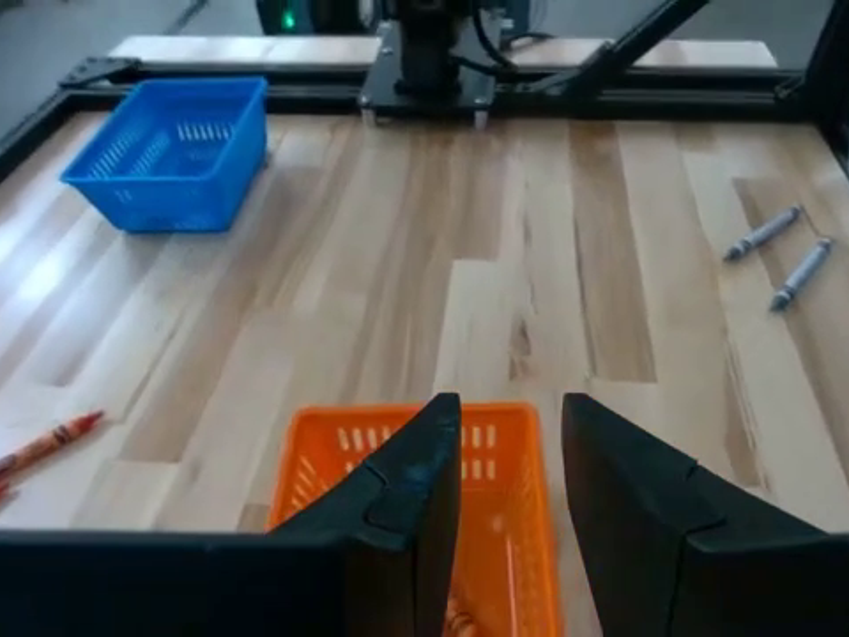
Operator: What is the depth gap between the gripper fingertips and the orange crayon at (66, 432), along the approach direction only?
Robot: The orange crayon at (66, 432) is 18.1 centimetres ahead.
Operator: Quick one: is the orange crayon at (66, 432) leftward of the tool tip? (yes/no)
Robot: Yes
